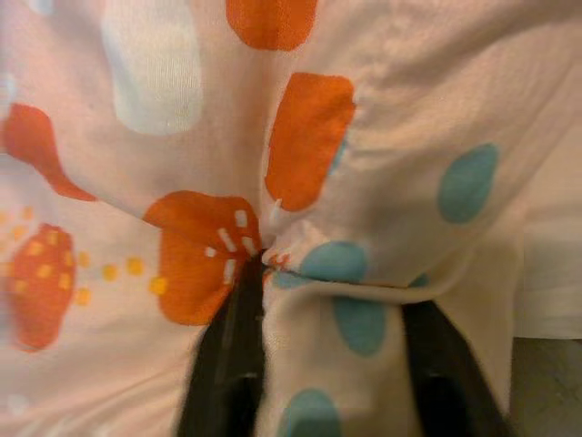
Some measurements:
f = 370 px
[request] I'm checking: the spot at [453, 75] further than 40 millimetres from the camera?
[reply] yes
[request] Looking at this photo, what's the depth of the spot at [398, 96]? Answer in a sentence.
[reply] The camera is 61 millimetres from the spot at [398, 96].
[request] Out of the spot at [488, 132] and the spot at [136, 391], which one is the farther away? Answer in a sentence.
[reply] The spot at [136, 391] is further.
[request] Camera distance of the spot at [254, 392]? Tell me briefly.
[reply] Looks like 64 millimetres.
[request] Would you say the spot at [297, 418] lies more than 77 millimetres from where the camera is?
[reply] no
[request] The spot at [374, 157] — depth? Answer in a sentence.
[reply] It's 62 millimetres away.
